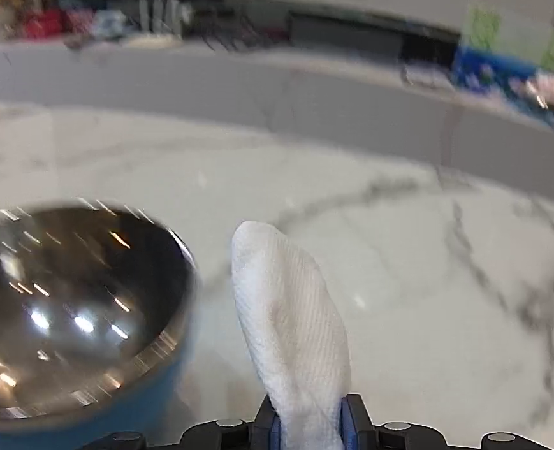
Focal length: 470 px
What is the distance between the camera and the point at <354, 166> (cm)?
47.9 cm.
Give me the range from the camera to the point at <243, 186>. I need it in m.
0.415 m.
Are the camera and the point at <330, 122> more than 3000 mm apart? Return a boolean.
False
